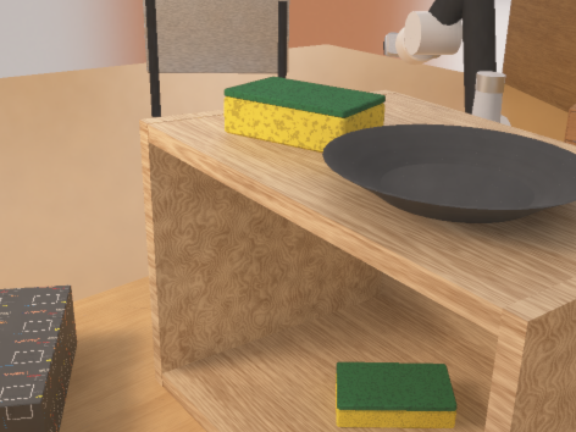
- In this image, is the box at x=10, y=387 over 140 cm away from the camera?
[A] No
[B] Yes
- A
- In this image, is the sponge at x=394, y=396 over 40 cm away from the camera?
[A] No
[B] Yes
- B
- In this image, is the surface at x=391, y=380 over 30 cm away from the camera?
[A] Yes
[B] No
- A
- In this image, is the plate at x=460, y=171 over 30 cm away from the camera?
[A] No
[B] Yes
- B
